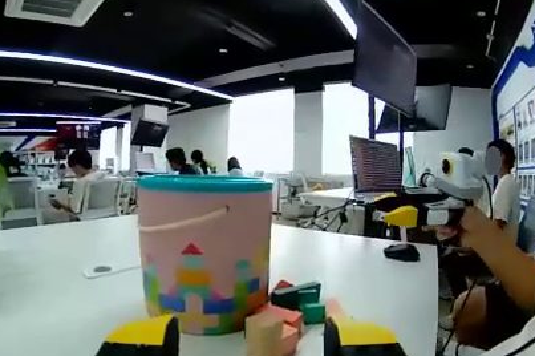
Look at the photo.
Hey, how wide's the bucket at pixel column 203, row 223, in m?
Around 0.172 m.
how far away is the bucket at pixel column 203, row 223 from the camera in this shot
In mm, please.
Around 319 mm.
